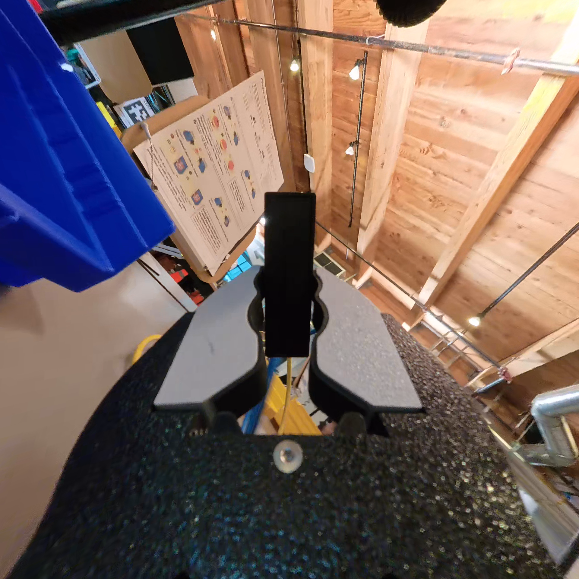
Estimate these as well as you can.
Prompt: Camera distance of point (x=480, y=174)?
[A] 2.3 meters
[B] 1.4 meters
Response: [A]

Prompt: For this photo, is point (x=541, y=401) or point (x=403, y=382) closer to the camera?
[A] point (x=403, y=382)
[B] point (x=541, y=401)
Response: [A]

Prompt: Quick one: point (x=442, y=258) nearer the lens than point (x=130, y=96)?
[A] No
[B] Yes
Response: [A]

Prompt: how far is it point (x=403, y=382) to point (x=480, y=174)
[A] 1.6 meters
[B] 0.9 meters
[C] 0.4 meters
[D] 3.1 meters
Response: [D]

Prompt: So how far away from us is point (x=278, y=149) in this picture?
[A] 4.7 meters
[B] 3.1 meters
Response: [A]

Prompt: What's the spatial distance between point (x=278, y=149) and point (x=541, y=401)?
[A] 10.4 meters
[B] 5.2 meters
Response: [B]

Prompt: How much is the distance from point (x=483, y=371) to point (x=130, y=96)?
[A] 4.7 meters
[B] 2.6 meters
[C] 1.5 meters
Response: [A]

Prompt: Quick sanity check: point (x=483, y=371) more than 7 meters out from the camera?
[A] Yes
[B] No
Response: [B]

